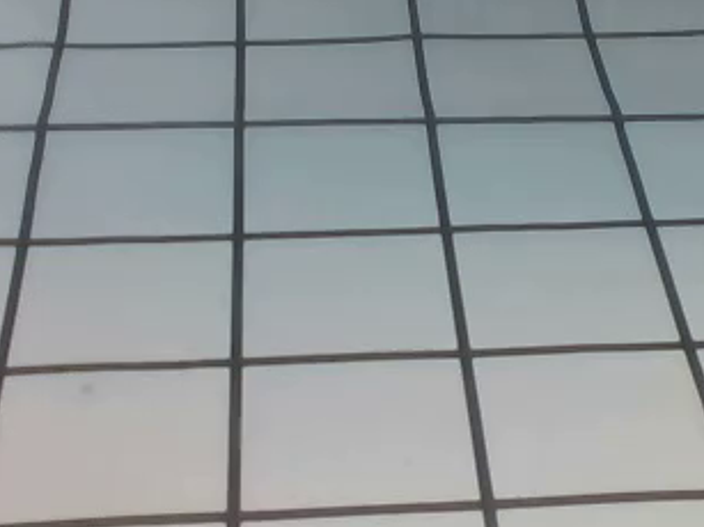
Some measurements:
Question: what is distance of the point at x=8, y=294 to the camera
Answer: 31 cm

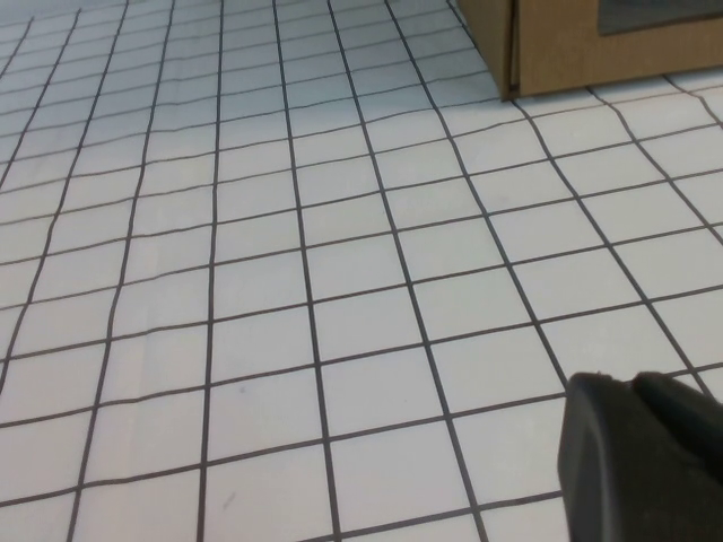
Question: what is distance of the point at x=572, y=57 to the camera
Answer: 41 cm

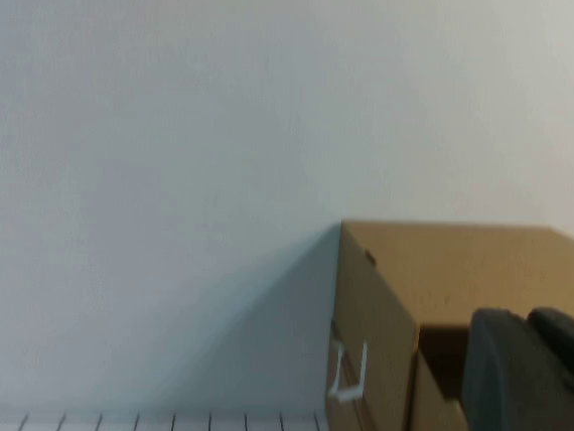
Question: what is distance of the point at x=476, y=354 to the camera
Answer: 11 cm

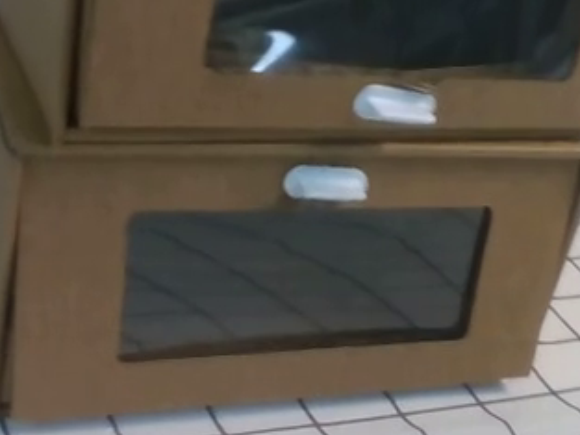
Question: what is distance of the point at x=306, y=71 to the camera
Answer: 47 cm

